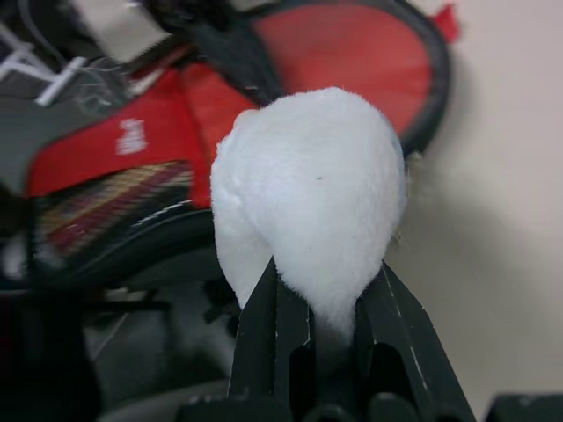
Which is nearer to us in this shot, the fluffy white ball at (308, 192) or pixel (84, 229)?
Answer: The fluffy white ball at (308, 192) is the nearer one.
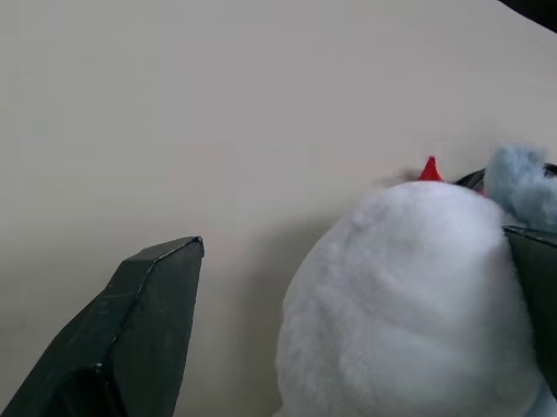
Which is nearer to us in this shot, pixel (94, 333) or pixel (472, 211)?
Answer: Pixel (94, 333) is the nearer one.
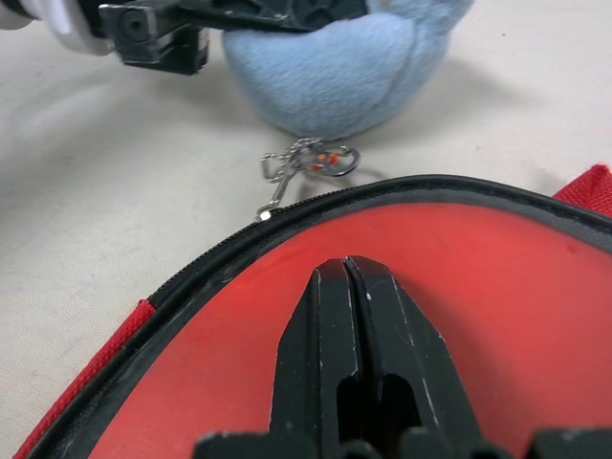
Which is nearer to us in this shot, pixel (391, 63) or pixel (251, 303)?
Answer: Pixel (251, 303) is the nearer one.
